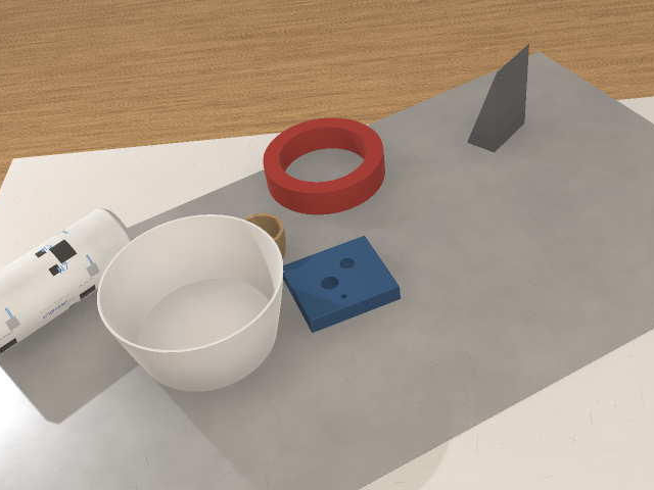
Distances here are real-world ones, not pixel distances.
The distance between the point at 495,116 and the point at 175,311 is 30.9 cm.
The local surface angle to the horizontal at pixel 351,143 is 90°.
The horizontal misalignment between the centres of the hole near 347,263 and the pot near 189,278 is 11.6 cm.
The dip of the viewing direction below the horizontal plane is 44°.
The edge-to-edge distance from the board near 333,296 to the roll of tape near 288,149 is 4.9 cm.
